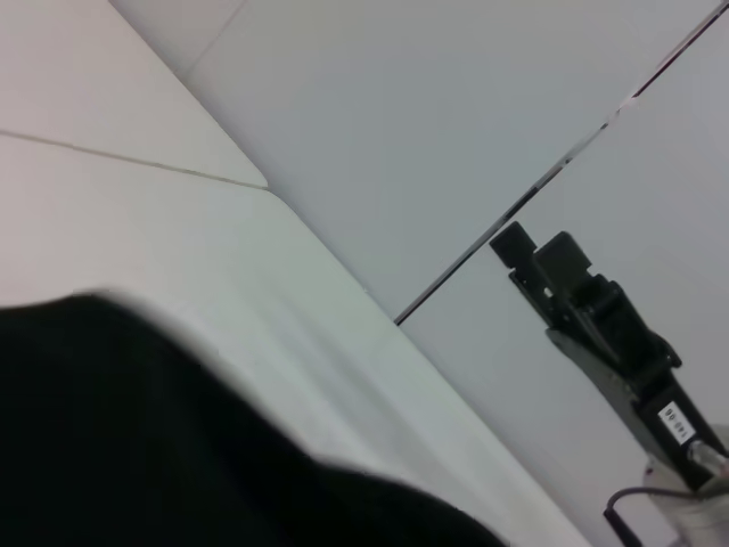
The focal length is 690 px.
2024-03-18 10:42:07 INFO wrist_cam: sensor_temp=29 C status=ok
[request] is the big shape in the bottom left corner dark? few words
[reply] Yes, it's black.
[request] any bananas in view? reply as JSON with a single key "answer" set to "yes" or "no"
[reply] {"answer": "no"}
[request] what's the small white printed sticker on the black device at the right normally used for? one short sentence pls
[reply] It is used to identify or track the device.
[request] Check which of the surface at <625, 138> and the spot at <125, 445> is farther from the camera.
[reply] the surface at <625, 138>
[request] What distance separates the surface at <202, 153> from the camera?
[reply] approximately 66.8 centimetres
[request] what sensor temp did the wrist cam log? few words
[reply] 29 C
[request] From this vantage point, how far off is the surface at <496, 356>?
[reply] approximately 68.9 centimetres
